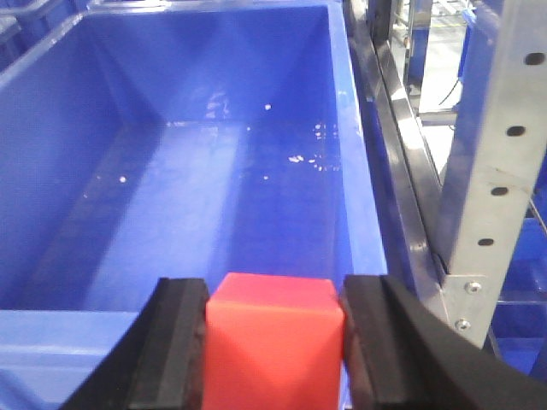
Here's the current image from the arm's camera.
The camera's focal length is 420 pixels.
how far away is the point at (375, 21) from the red block at (275, 346) 88.3 cm
checking depth order, the point at (230, 336) or the point at (58, 84) nearer the camera? the point at (230, 336)
Who's closer to the camera, the point at (375, 21) or the red block at (275, 346)? the red block at (275, 346)
